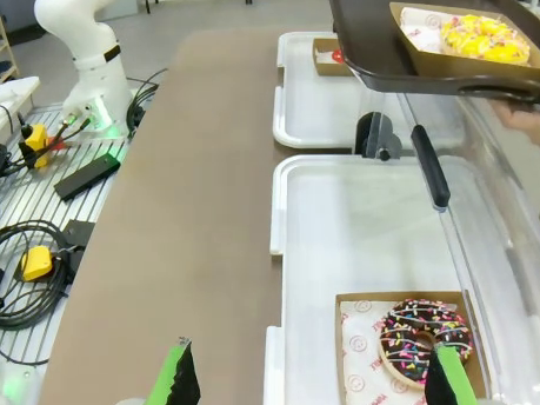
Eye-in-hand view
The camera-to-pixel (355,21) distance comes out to 18.7 inches.
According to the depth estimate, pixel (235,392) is 15.4 inches from the camera.
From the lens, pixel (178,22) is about 139.4 inches away.
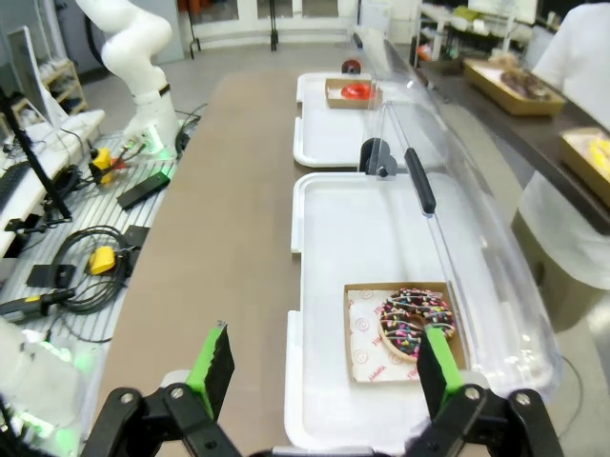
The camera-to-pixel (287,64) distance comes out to 129.7 inches.
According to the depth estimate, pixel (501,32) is 84.8 inches from the camera.
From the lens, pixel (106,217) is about 31.5 inches away.
